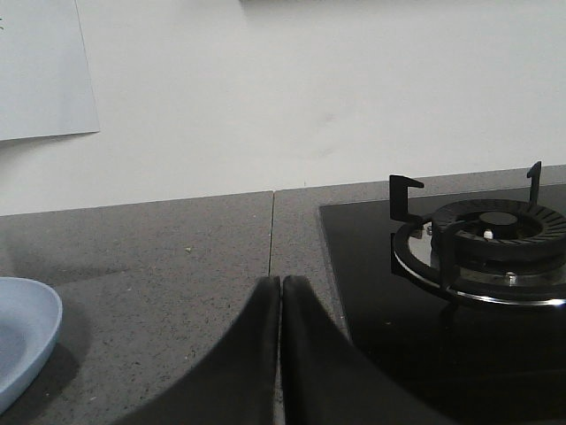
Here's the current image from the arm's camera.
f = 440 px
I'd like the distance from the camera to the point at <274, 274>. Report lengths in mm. 399mm.
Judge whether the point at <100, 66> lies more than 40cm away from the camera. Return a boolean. True
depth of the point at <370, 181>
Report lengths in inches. Its depth is about 25in.
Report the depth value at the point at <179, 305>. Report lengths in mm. About 364mm.
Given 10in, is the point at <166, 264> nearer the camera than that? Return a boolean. False
